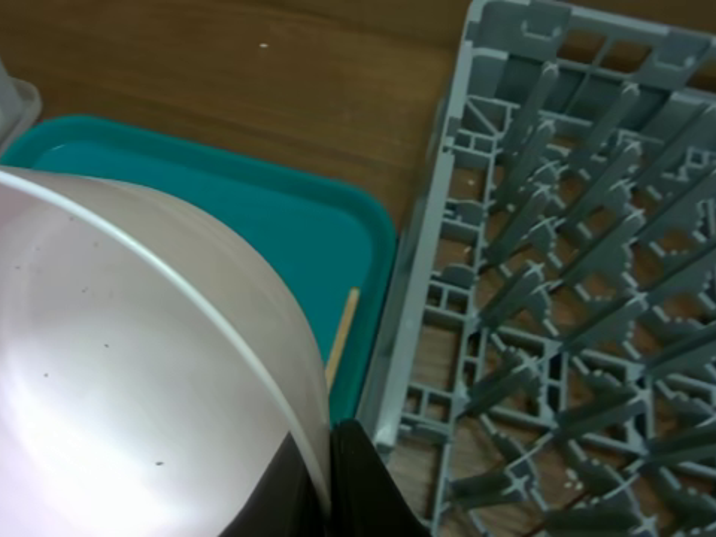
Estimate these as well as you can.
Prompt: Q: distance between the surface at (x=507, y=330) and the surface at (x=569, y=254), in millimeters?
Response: 83 mm.

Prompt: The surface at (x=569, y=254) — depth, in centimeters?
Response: 35.2 cm.

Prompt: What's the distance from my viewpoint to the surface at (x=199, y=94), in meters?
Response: 0.414 m.

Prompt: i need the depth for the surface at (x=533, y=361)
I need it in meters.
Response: 0.283 m.

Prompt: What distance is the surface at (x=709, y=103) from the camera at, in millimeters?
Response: 368 mm.

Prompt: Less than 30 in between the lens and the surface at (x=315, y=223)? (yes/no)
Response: Yes.

